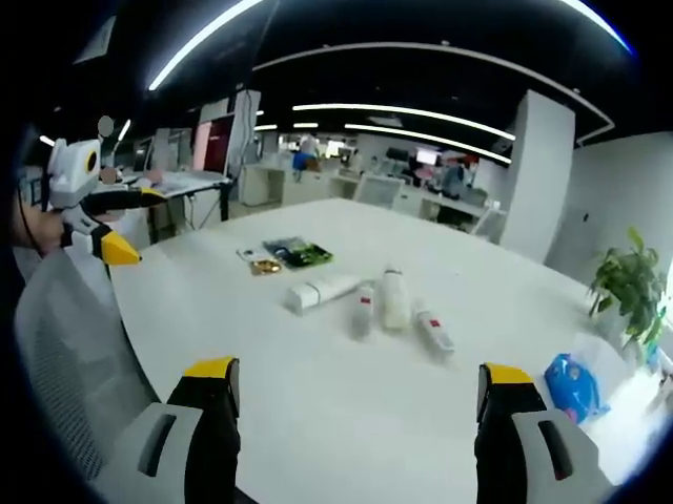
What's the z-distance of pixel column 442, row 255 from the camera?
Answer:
66.2 cm
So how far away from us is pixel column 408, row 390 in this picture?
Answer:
22.9 cm
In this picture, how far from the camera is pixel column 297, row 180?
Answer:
290.8 cm
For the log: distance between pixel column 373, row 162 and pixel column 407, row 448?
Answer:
589.0 cm
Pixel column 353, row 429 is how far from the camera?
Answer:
17.6 cm
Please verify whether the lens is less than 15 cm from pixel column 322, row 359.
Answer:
No
